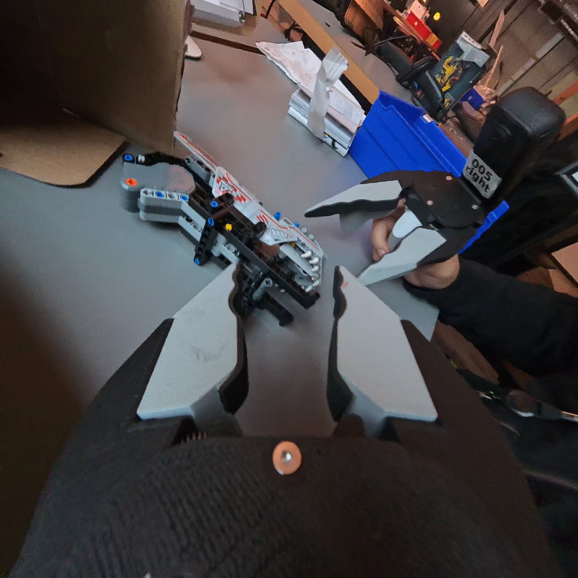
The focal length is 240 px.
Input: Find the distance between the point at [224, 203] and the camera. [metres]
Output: about 0.179 m
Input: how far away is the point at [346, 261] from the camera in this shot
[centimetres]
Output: about 31.1 cm
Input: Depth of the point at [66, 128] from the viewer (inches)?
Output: about 7.9 in
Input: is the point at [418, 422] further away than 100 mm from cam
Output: nope
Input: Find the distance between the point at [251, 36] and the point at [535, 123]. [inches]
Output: about 24.1 in
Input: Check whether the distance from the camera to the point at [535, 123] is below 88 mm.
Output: nope
